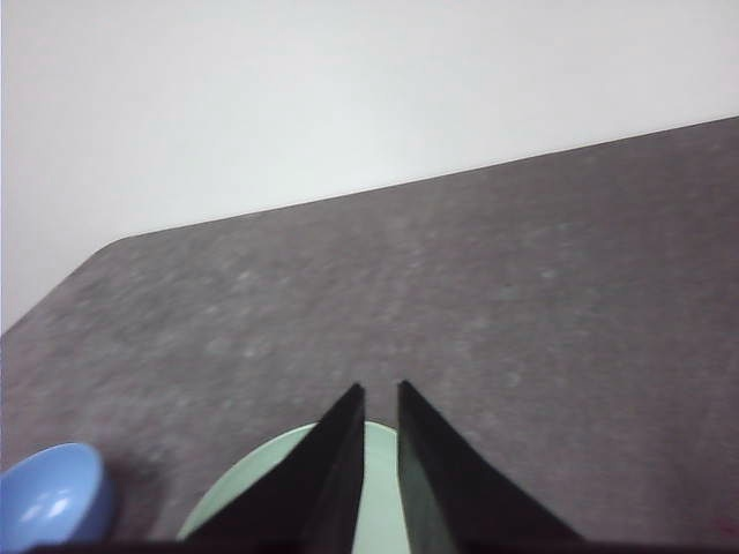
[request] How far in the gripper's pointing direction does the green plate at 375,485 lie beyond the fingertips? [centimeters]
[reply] About 19.4 cm.
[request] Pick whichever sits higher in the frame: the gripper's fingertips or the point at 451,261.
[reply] The point at 451,261.
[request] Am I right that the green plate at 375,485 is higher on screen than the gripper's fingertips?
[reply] No.
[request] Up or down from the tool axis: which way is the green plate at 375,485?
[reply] Down.
